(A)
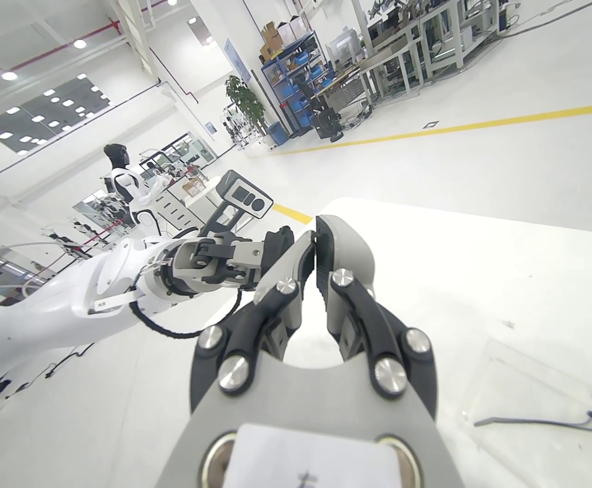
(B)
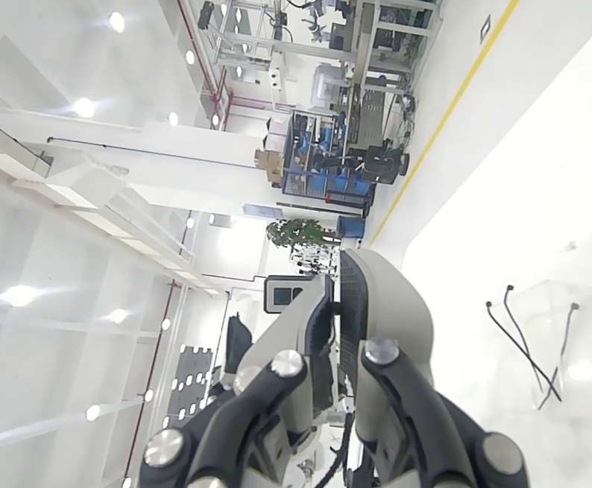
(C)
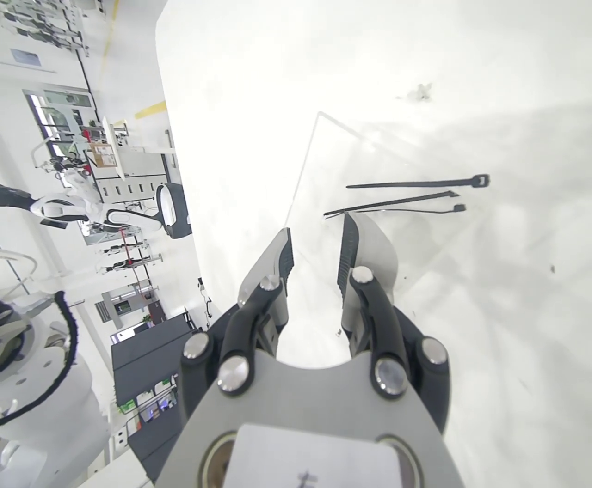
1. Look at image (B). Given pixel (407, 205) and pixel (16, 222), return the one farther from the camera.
Pixel (16, 222) is further away.
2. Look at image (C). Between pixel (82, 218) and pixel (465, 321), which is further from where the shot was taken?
I think pixel (82, 218).
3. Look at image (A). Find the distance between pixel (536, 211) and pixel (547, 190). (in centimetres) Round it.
roughly 16 centimetres
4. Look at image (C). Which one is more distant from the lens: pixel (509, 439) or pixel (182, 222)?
Pixel (182, 222) is further away.
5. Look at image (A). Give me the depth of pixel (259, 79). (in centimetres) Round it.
Estimated at 433 centimetres.
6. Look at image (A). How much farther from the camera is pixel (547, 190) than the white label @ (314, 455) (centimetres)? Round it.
Pixel (547, 190) is farther by 105 centimetres.
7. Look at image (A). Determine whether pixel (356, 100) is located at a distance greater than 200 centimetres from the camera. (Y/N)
Y.
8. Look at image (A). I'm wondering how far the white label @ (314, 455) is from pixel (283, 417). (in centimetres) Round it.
Roughly 1 centimetre in a straight line.
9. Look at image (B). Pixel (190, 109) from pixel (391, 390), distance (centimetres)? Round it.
My estimate is 739 centimetres.
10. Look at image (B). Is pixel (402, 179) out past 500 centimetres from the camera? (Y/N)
N.
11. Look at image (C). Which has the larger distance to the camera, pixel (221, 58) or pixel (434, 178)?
That would be pixel (221, 58).
